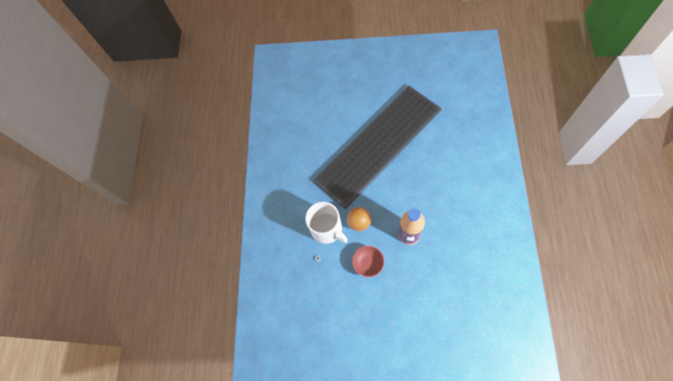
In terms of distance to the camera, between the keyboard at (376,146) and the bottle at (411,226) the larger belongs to the keyboard.
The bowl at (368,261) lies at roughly 1.2 m from the camera.
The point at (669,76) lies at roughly 2.0 m from the camera.
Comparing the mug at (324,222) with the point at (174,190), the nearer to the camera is the mug at (324,222).
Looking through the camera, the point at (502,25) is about 2.6 m away.
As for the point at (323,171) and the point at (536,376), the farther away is the point at (323,171).
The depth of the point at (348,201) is 1.3 m.
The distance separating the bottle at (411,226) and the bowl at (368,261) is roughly 0.2 m.
